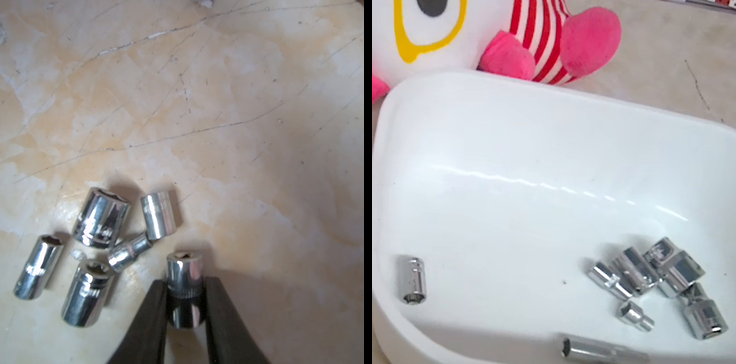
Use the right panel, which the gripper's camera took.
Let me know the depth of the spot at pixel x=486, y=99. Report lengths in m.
0.273 meters
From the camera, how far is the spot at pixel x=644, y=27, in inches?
21.1 inches
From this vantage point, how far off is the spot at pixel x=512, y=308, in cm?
25.6 centimeters
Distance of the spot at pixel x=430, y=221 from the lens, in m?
0.267 meters
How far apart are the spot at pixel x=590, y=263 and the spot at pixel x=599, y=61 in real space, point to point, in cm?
14.0 centimeters
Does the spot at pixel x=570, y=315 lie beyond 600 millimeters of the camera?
no
